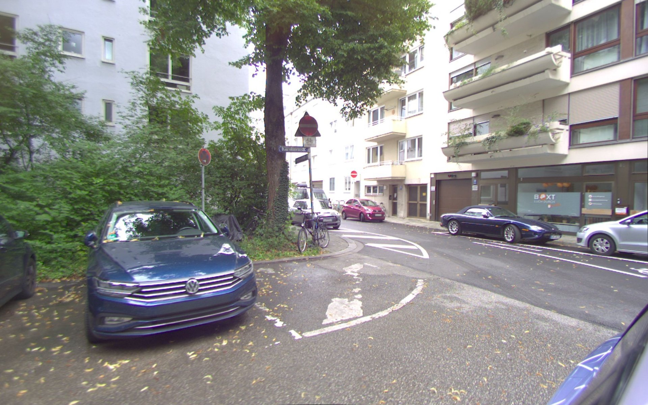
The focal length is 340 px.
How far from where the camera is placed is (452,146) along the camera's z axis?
657 inches

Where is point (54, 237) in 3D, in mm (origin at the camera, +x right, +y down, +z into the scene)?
(-5396, 766, 6808)

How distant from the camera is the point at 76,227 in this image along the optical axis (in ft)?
23.4

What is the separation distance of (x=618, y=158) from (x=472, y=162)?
6.34 m

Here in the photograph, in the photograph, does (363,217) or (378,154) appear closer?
(363,217)

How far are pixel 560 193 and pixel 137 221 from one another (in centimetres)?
1540

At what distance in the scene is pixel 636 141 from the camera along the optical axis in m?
11.5

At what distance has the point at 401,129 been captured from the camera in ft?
73.5

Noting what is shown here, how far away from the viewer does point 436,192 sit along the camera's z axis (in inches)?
796

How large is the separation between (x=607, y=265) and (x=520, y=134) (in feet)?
23.8

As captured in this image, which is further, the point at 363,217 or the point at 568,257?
the point at 363,217

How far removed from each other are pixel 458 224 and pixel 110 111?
15.8m

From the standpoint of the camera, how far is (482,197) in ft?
56.8

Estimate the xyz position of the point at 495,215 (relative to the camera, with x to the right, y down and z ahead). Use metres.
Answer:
(6.53, 0.62, 12.40)

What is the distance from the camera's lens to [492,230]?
12.4 meters

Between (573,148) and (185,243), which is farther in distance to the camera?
(573,148)

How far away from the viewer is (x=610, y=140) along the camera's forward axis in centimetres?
1226

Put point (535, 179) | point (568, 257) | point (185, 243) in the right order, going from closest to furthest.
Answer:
point (185, 243)
point (568, 257)
point (535, 179)

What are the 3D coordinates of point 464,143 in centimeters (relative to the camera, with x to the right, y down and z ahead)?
(691, -254, 1600)

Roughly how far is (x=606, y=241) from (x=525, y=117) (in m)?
5.70

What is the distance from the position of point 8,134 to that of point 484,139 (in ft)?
53.0

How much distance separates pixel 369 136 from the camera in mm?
24813

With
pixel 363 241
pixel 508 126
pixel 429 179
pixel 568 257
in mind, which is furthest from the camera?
pixel 429 179
